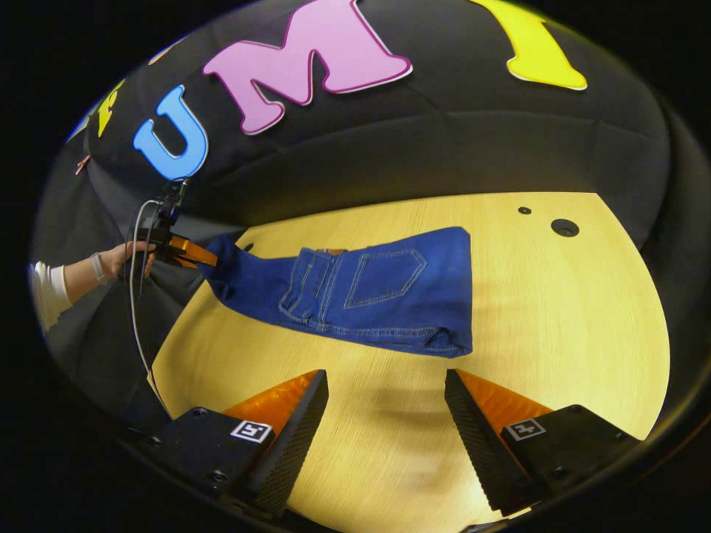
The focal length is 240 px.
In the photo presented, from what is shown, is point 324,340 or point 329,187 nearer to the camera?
point 324,340

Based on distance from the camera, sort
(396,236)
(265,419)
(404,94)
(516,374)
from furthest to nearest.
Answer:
(396,236), (404,94), (516,374), (265,419)

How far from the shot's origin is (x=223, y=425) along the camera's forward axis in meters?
0.065

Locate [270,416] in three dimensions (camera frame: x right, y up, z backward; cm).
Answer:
(-4.4, -8.1, -8.7)

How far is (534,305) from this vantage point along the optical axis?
0.251m

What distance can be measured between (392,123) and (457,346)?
440mm

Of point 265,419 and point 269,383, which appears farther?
point 269,383

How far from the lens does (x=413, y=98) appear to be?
1.003 ft

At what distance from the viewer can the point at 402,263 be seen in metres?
0.373

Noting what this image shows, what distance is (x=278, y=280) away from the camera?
1.634ft

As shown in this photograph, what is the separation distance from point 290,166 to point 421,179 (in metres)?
0.324

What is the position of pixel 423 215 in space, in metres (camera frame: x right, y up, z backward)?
(0.148, 0.129, -0.498)

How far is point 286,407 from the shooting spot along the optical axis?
9.8 centimetres

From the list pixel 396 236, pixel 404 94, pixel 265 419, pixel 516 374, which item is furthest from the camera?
pixel 396 236

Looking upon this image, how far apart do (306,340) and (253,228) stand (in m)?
0.710

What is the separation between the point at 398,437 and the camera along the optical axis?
8.17 inches

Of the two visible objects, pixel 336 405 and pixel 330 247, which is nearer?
pixel 336 405

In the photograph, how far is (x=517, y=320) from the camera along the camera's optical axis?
0.251 metres

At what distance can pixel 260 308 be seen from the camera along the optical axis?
1.591 ft

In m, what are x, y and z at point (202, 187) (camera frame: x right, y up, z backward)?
(-0.551, 0.317, -0.668)

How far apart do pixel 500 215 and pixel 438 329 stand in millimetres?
306

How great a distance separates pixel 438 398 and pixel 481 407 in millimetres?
180

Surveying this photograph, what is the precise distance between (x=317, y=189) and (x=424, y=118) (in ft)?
1.150
